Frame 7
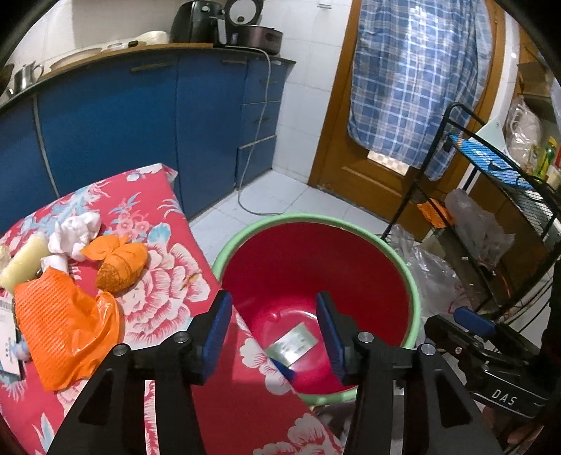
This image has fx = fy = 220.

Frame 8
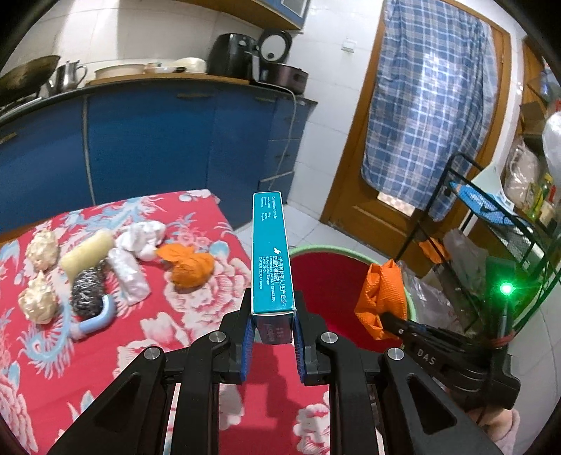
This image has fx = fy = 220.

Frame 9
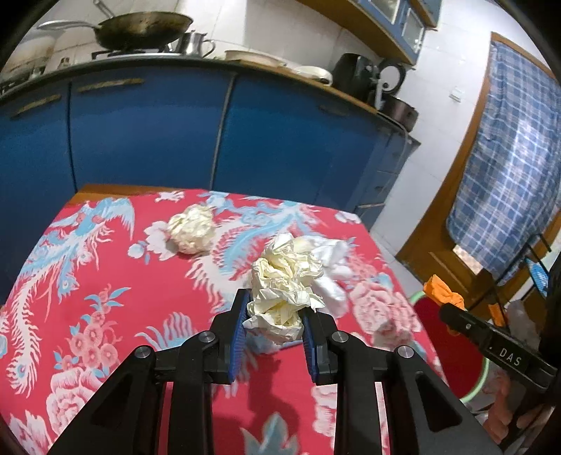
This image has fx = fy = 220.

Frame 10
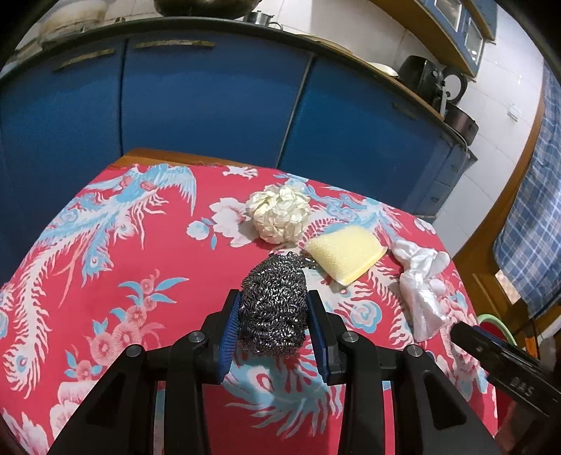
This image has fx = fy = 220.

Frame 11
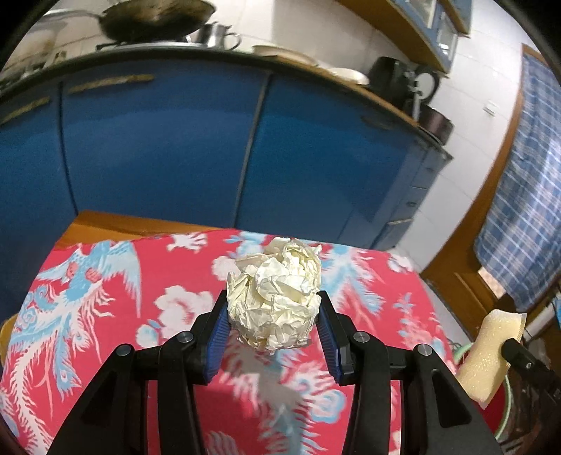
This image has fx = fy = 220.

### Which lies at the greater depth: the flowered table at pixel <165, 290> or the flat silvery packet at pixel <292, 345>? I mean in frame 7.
the flat silvery packet

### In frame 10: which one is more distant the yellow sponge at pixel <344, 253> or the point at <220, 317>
the yellow sponge at pixel <344, 253>

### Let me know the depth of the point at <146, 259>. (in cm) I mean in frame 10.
approx. 15.9 cm

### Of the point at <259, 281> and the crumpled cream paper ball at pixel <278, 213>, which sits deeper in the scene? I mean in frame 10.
the crumpled cream paper ball at pixel <278, 213>

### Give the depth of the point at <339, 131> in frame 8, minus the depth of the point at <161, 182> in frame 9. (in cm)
69.8 cm

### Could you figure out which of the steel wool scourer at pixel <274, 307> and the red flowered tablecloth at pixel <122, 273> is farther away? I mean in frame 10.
the red flowered tablecloth

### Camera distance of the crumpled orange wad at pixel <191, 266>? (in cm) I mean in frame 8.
approx. 22.4 cm

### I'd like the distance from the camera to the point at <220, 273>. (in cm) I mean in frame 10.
approx. 17.1 cm

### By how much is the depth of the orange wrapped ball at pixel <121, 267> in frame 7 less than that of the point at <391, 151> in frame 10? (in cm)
46.9 cm

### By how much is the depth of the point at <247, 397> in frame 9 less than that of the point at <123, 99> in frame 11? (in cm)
8.0 cm

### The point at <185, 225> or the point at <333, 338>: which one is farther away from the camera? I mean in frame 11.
the point at <185, 225>

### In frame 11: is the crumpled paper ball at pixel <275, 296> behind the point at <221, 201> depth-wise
no

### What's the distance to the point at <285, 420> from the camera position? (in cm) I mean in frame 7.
approx. 11.4 cm

